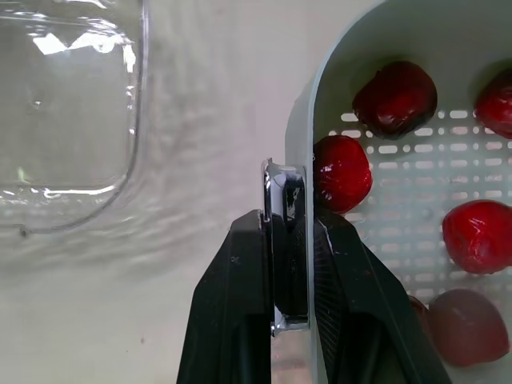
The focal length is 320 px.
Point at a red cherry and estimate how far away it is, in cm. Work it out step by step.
Location: (397, 102)
Endpoints: (373, 77), (421, 125)
Size in the image = √((421 - 373)² + (125 - 77)²) = 68 px
True size ≈ 2.5 cm
Depth = focal length · true size / size in the image = 320 · 2.5 / 68 = 11.8 cm
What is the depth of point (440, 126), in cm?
13.1
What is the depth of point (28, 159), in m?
0.191
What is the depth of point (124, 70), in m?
0.200
